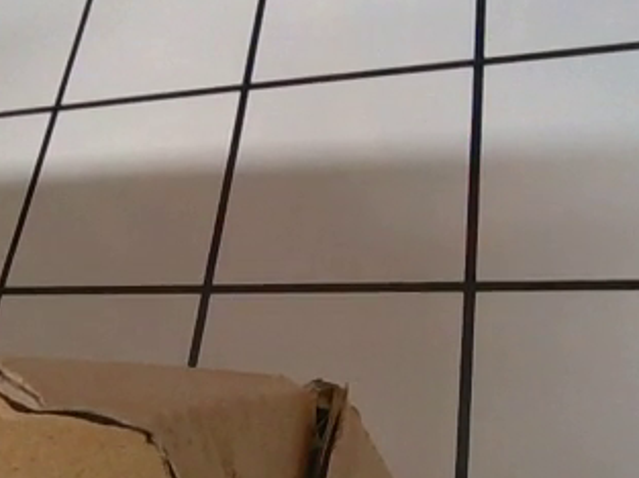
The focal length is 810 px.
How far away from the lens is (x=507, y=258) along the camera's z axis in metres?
0.289

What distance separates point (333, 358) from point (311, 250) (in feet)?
0.151

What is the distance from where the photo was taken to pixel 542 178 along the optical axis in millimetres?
302

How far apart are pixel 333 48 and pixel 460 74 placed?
0.058 m

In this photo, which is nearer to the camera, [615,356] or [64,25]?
[615,356]

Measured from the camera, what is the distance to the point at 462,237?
11.70 inches

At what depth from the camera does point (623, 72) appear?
0.315 metres

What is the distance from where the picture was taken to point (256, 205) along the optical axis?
1.075ft

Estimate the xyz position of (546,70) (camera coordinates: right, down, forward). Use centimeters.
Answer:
(8.6, -6.4, 32.5)

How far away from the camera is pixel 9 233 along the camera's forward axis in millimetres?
356

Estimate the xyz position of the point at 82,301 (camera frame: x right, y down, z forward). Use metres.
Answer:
(-0.099, 0.026, 0.327)

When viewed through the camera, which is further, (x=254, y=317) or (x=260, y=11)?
(x=260, y=11)

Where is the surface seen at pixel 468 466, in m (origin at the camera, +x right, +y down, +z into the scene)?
(0.046, 0.072, 0.255)

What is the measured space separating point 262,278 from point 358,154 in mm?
64

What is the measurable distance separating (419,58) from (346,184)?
0.065 m

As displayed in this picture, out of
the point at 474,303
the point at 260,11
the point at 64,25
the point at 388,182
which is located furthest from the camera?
the point at 64,25

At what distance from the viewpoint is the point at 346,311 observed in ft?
0.963

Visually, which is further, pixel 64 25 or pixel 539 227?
pixel 64 25

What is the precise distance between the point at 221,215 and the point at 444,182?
0.089 meters

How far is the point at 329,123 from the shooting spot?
1.113 ft

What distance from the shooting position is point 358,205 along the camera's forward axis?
31.5 centimetres

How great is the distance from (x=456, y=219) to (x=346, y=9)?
4.85 inches

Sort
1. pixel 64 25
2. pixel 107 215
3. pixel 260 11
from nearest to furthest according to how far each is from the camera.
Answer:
pixel 107 215 → pixel 260 11 → pixel 64 25
